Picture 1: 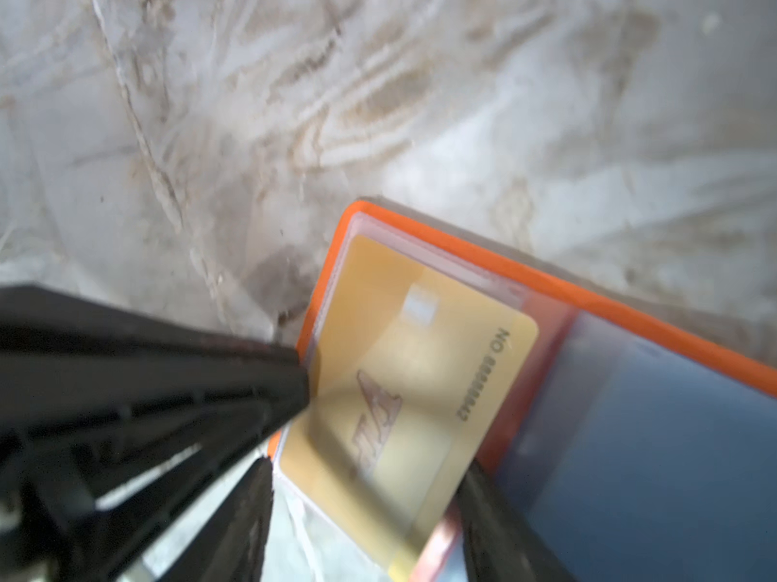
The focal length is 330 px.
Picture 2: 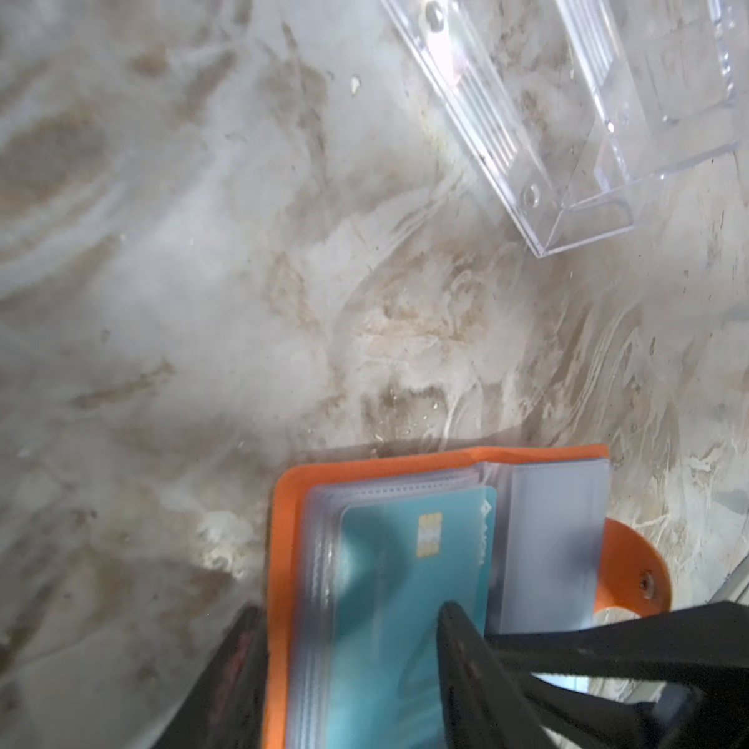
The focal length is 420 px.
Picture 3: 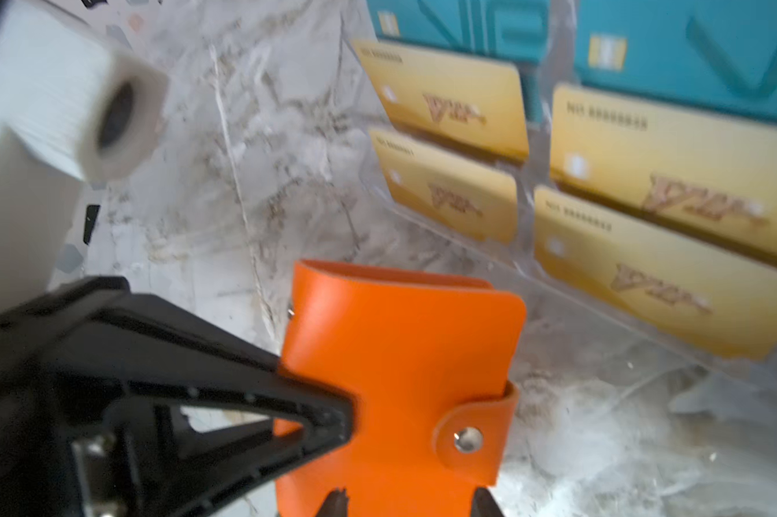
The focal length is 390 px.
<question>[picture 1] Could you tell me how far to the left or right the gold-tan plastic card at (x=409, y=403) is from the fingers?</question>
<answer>right 0.013 meters</answer>
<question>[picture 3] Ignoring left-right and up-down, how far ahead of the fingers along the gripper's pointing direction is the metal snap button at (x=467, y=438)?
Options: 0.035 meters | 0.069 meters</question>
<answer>0.035 meters</answer>
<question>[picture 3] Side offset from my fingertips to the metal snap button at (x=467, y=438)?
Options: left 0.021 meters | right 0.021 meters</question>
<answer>right 0.021 meters</answer>
